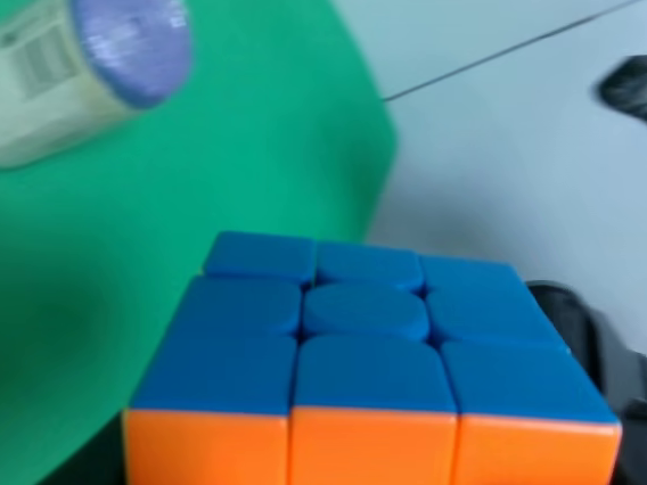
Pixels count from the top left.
Tell me: the surface at 359,319 or the surface at 468,117, which is nearer the camera?
a) the surface at 468,117
b) the surface at 359,319
Answer: b
How far away from the viewer does the surface at 100,63 sit?
a) 18.3in
b) 10.9in
Answer: b
How far does the camera sit from the surface at 119,235?
a) 30.5in
b) 8.5in
c) 4.5in
d) 16.1in
Answer: d
Need depth of the surface at 468,373 from the camera.
a) 1.7in
b) 3.3in
Answer: b
Estimate how far the surface at 359,319 lies from the surface at 119,235 in the physical scene.
a) 23.6in
b) 41.5in
c) 13.4in
Answer: c
